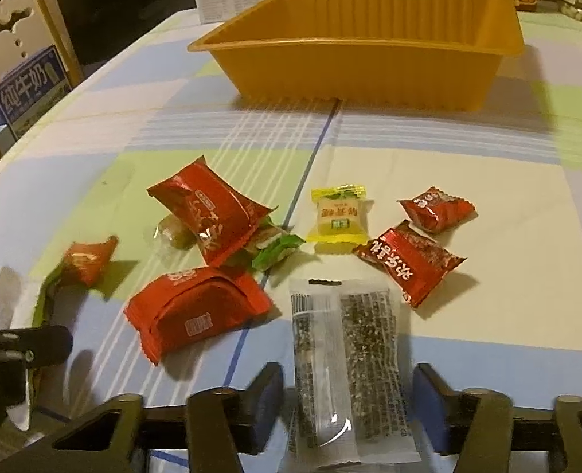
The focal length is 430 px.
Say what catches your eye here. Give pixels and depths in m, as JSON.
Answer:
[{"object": "orange tray", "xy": [366, 68], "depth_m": 0.309}, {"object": "seaweed packet", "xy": [349, 366], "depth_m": 0.137}]

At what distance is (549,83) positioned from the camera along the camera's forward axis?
1.094 feet

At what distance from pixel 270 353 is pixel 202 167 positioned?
110mm

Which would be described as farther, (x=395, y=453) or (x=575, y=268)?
(x=575, y=268)

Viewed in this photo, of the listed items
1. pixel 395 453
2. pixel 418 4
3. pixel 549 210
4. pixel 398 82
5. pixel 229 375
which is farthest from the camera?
pixel 418 4

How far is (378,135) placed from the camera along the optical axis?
1.000ft

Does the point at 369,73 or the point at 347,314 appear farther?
the point at 369,73

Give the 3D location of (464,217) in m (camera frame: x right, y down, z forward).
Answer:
(0.097, -0.012, 0.228)

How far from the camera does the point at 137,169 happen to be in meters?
0.332

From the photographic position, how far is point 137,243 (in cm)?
26.4

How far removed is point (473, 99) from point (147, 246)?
0.259 m

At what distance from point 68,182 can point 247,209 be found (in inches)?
8.26

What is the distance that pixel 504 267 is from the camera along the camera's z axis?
0.198 meters

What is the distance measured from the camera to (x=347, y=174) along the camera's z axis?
0.276 metres

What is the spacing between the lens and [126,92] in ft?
1.535

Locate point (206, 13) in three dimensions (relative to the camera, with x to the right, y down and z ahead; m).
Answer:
(-0.144, -0.357, 0.614)

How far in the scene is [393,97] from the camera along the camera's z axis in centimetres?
32.7

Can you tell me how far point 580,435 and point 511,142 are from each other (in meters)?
0.260
